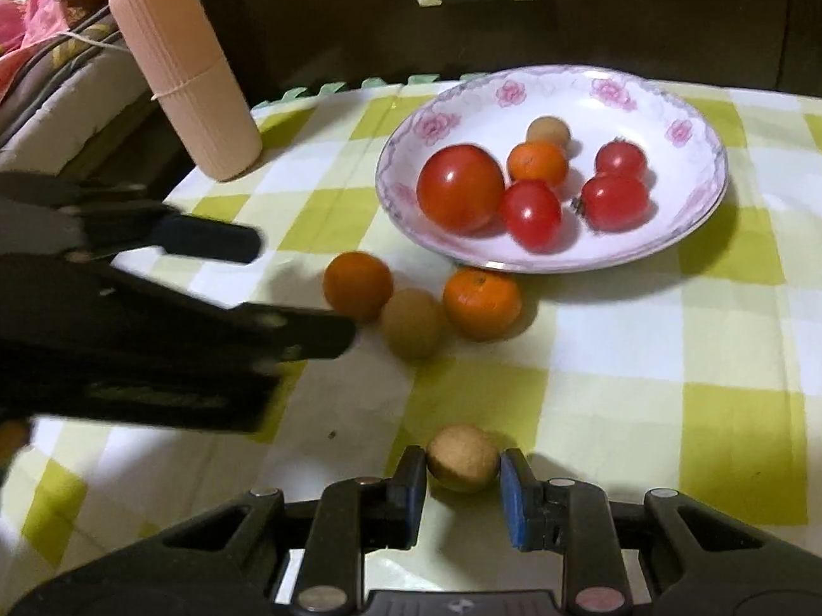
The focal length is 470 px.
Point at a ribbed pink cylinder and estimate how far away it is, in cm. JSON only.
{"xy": [184, 67], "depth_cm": 22.9}
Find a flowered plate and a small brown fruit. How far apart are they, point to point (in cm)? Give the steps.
Flowered plate: at (703, 208), depth ~ 17.6 cm
Small brown fruit: at (462, 464), depth ~ 13.6 cm
Offset in the image plane ~ 13.9 cm
Depth offset = 17.6 - 13.6 = 4.0 cm
Straight-line distance = sqrt(offset in the image plane**2 + depth offset**2) = sqrt(13.9**2 + 4.0**2) = 14.5 cm
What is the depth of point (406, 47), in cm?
32.5
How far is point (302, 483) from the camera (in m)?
0.18
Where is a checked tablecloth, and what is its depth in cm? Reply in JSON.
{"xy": [678, 353], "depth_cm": 17.9}
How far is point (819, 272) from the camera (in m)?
0.18
